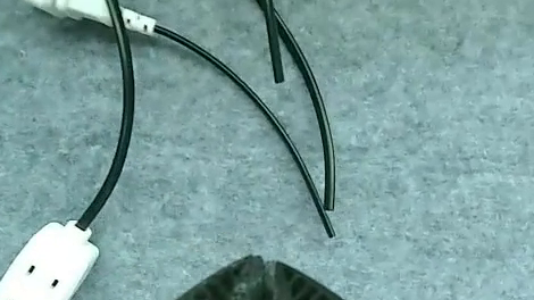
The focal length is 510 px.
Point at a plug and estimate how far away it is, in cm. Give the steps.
Position in the image: (52, 265)
Edge pixels: (17, 255), (72, 294)
Size in pixels = √((72 - 17)² + (294 - 255)²) = 67 px
True size ≈ 3.0 cm
Distance = focal length × true size / size in pixels = 510 × 3.0 / 67 = 22.8 cm
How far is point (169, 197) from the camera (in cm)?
24.9
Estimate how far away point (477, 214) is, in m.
0.25
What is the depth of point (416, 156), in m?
0.25
